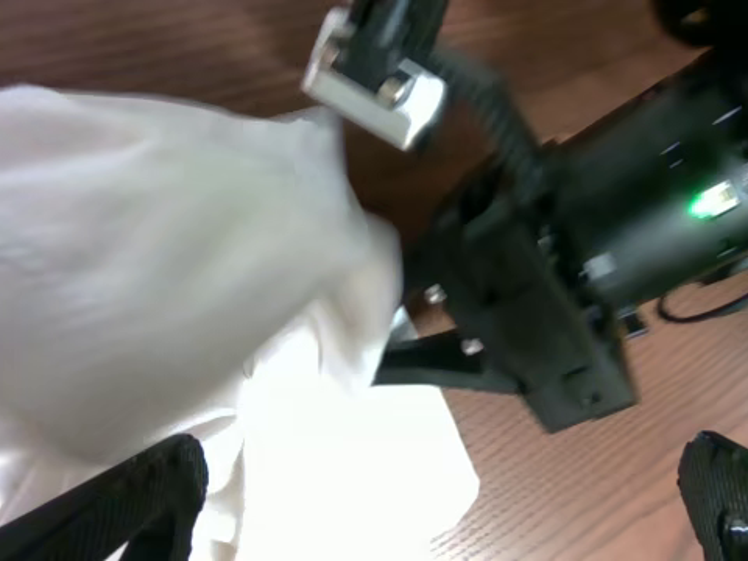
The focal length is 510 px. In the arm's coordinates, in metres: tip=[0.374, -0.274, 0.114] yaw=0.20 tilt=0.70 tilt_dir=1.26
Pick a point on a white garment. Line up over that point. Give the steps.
White garment: pixel (164, 239)
Going straight down, the gripper lands at: (336, 403)
Gap right in the image ≈ -0.064 m
Gap up in the image ≈ 0.060 m
Image right, in the arm's axes = (cos(yaw), sin(yaw)) = (cos(0.20), sin(0.20)) = (0.980, 0.199)
Image up, in the arm's axes = (-sin(yaw), cos(yaw)) = (-0.199, 0.980)
Move = gap right × image right + gap up × image up = -0.064 × (0.980, 0.199) + 0.060 × (-0.199, 0.980) = (-0.075, 0.046) m
Target = tip + move = (0.374, -0.274) + (-0.075, 0.046) = (0.299, -0.228) m
Length of the move = √((-0.075)² + 0.046²) = 0.088 m
Lined up to begin with (within 0.02 m)? 0.088 ≥ 0.02, so no
